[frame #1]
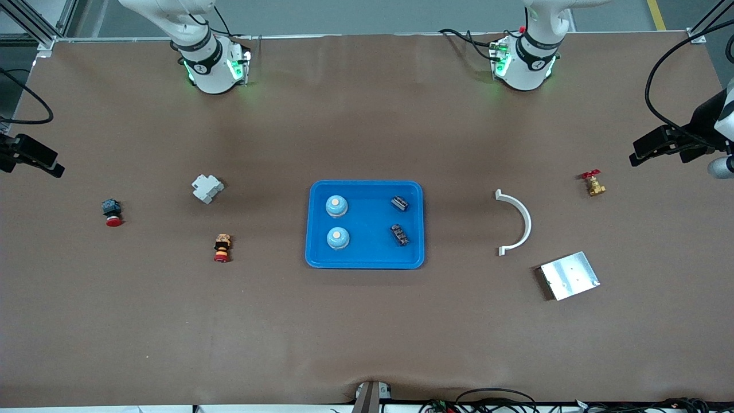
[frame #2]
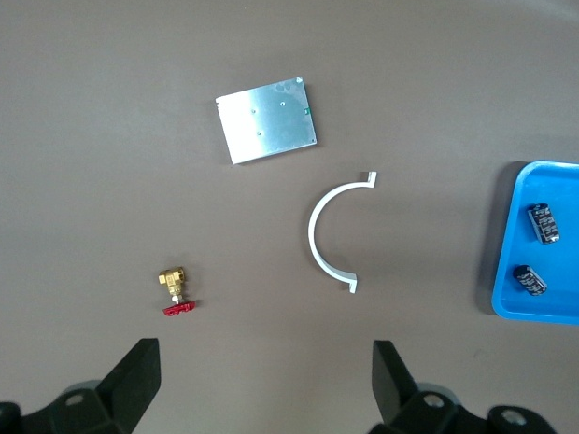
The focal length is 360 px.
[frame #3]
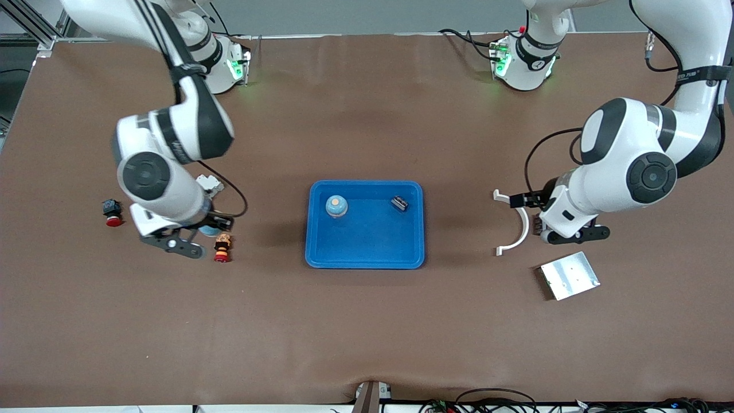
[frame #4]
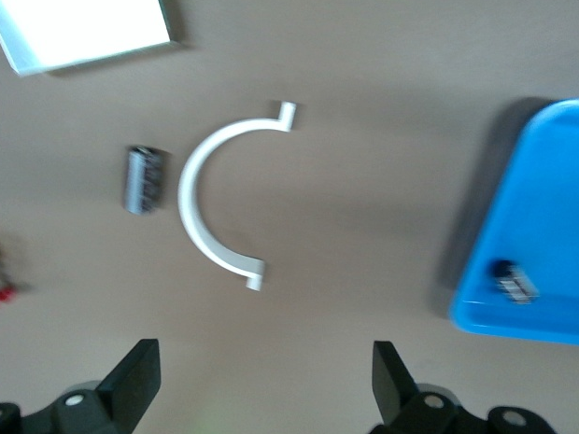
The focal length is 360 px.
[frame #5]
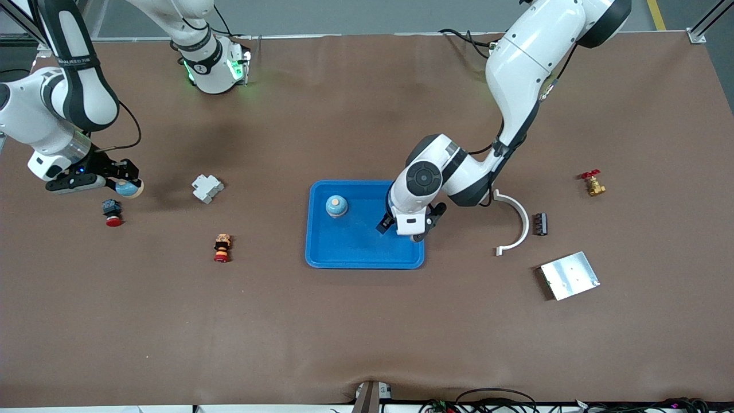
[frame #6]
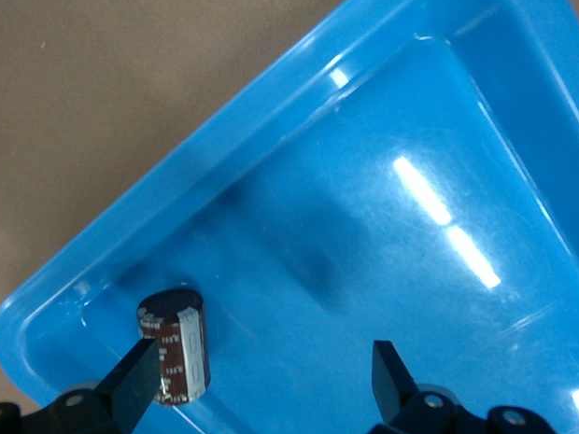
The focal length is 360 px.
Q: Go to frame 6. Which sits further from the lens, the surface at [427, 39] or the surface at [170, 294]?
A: The surface at [170, 294].
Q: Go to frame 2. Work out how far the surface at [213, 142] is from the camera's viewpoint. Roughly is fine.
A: 58cm.
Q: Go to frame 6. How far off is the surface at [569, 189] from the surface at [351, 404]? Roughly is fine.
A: 15cm.
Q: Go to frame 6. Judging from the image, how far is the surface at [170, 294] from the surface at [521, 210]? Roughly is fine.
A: 17cm.
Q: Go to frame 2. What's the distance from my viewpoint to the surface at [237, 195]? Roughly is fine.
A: 59cm.
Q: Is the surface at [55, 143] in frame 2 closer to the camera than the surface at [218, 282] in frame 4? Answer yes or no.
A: No.
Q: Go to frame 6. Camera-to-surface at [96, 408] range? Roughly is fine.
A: 10cm.
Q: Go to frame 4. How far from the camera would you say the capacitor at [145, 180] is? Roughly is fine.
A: 34cm.
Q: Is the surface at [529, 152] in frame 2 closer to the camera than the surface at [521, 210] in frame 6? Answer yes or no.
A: No.
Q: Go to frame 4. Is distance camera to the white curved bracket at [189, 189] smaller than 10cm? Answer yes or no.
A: No.
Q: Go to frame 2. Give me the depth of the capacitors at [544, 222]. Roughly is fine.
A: 57cm.
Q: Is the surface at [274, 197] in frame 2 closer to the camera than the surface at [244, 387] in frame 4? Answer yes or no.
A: No.
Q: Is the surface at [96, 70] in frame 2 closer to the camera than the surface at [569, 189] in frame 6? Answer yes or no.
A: No.
